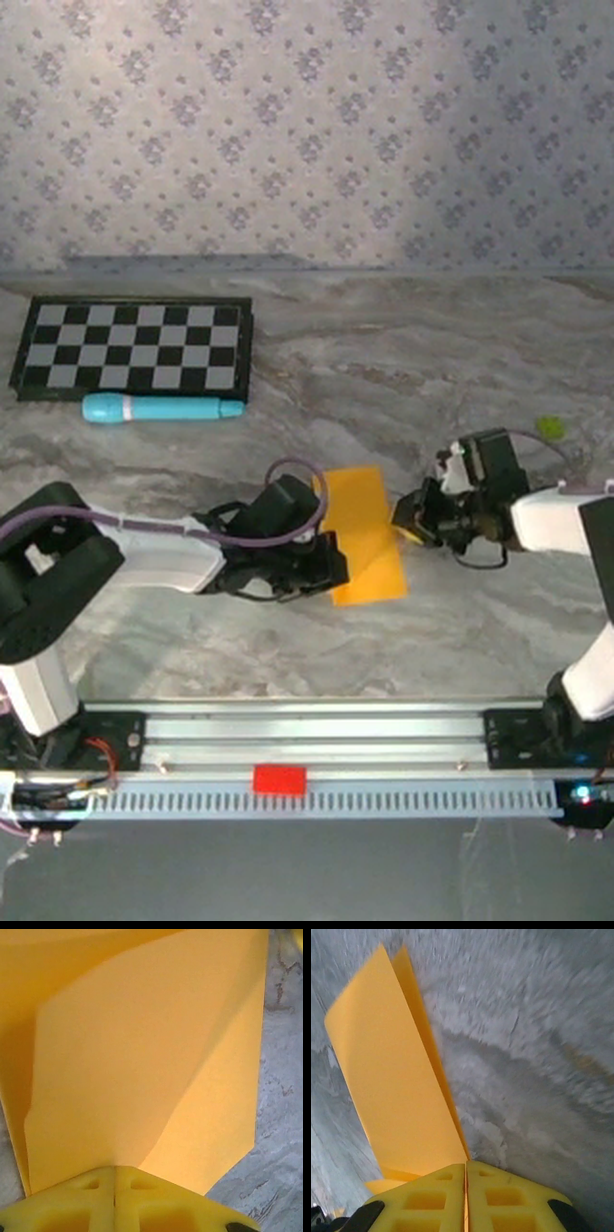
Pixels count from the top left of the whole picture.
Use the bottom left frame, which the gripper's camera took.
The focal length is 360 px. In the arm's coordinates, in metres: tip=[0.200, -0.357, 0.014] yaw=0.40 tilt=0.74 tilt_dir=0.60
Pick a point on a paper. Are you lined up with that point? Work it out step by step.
Paper: pixel (129, 1016)
Going straight down, the gripper lands at: (108, 1184)
Gap right in the picture ≈ 0.005 m
Gap up in the picture ≈ 0.045 m
Picture right, in the arm's axes = (cos(yaw), sin(yaw)) = (cos(0.40), sin(0.40)) = (0.921, 0.389)
Picture up, in the arm's axes = (-sin(yaw), cos(yaw)) = (-0.389, 0.921)
Move = gap right × picture right + gap up × picture up = 0.005 × (0.921, 0.389) + 0.045 × (-0.389, 0.921) = (-0.013, 0.043) m
New position = tip + move = (0.200, -0.357) + (-0.013, 0.043) = (0.187, -0.314) m
Length of the move = √((-0.013)² + 0.043²) = 0.045 m
Lined up (within 0.02 m)? 0.045 ≥ 0.02, so no
